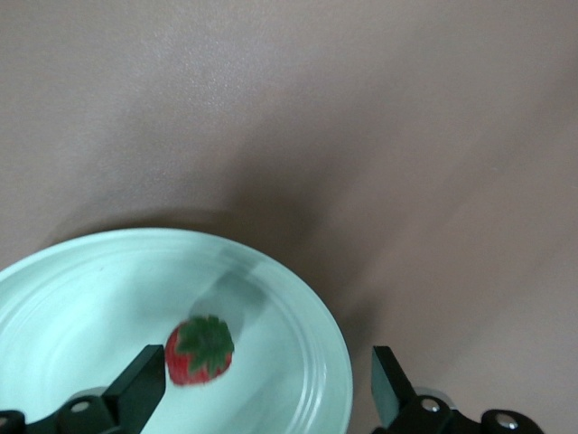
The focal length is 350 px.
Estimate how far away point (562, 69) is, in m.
0.195
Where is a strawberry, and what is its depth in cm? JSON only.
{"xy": [200, 347], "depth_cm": 16.5}
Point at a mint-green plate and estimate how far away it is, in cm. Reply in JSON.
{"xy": [91, 298], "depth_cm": 16.8}
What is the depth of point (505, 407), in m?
0.247
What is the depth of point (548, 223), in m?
0.217
